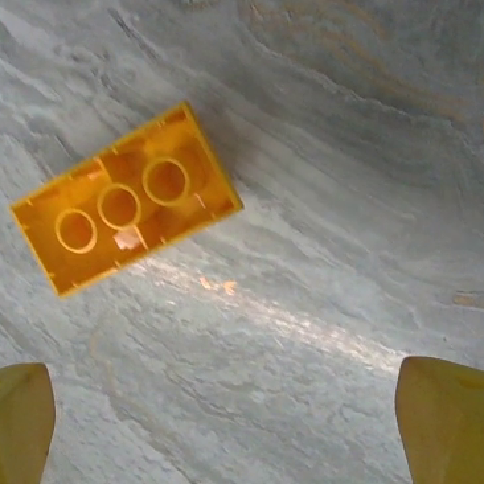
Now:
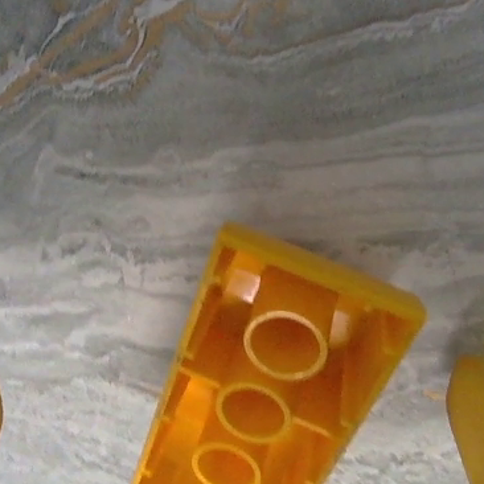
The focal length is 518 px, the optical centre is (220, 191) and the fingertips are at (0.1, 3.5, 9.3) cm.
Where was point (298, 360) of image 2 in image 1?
[165, 194]
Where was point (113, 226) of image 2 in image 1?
[113, 65]
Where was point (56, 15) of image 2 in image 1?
out of view
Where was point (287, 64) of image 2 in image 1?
[272, 58]
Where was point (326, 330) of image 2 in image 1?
[191, 189]
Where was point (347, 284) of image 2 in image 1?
[218, 174]
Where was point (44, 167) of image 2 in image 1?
[103, 2]
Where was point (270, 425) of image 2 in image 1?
[121, 220]
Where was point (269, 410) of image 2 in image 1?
[127, 211]
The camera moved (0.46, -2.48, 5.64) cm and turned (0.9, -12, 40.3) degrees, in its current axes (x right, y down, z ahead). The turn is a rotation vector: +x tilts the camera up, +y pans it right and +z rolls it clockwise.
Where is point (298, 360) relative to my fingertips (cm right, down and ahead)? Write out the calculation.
Match in image 1: (165, 194)
Lens distortion: small
Corrected for the turn = (165, 194) rotated by (-0.9, 12, -40.3) degrees = (283, 200)
Disparity in y = 200 - 360 = -160 px
Pixels from centre = 200 - 191 = 9 px
Depth = (focal length * move down - pixels from centre * move ahead) / disparity = (518 * (-2.48) - 9 * 5.64) / (-160) = (-1284.64 - 50.76) / (-160) = -1335.4 / (-160) = 8.3 cm
Right of the camera = (x - centre x) * depth / focal length = (298 - 220) * 8.3 / 518 = 1.2 cm
Down from the camera = (y - centre y) * depth / focal length = (360 - 191) * 8.3 / 518 = 2.7 cm
Offset = (right, down, depth) - fingertips = (1.2, 2.7, 8.3) - (0.1, 3.5, 9.3) = (1.1, -0.8, -1.0) cm
Is that point where the fingertips would close? maybe
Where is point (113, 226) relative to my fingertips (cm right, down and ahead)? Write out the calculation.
Match in image 1: (113, 65)
Lens distortion: small
Corrected for the turn = (113, 65) rotated by (-0.9, 12, -40.3) degrees = (164, 137)
Disparity in y = 137 - 226 = -89 px
Pixels from centre = 137 - 191 = -54 px
Depth = (focal length * move down - pixels from centre * move ahead) / disparity = (518 * (-2.48) - (-54) * 5.64) / (-89) = (-1284.64 - (-304.56)) / (-89) = -980.08 / (-89) = 11.0 cm
Right of the camera = (x - centre x) * depth / focal length = (113 - 220) * 11.0 / 518 = -2.3 cm
Down from the camera = (y - centre y) * depth / focal length = (226 - 191) * 11.0 / 518 = 0.7 cm
Offset = (right, down, depth) - fingertips = (-2.3, 0.7, 11.0) - (0.1, 3.5, 9.3) = (-2.4, -2.8, 1.7) cm
Is that point where the fingertips would close? no
